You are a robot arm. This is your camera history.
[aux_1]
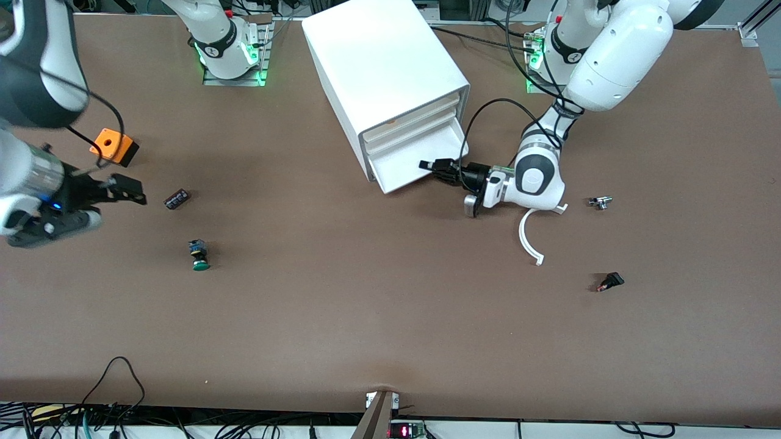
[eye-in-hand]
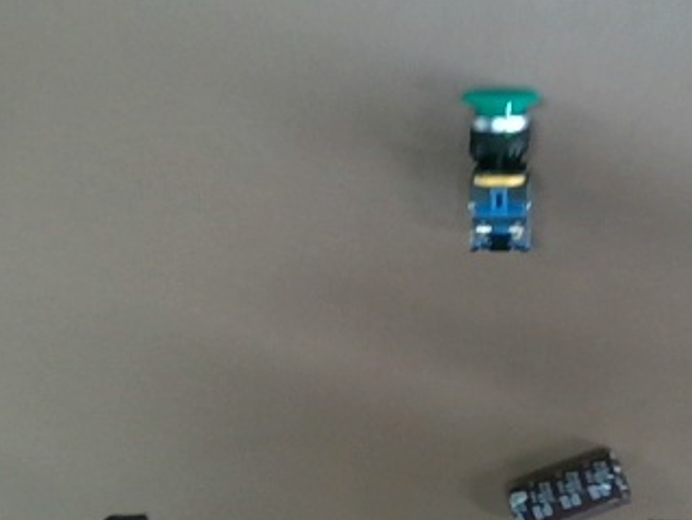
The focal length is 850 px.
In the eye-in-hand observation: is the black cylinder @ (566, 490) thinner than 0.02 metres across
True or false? False.
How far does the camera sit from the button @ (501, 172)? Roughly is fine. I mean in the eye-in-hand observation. The camera is 0.41 metres from the button @ (501, 172).
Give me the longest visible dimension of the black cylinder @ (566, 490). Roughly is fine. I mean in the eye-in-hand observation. It's 0.07 metres long.
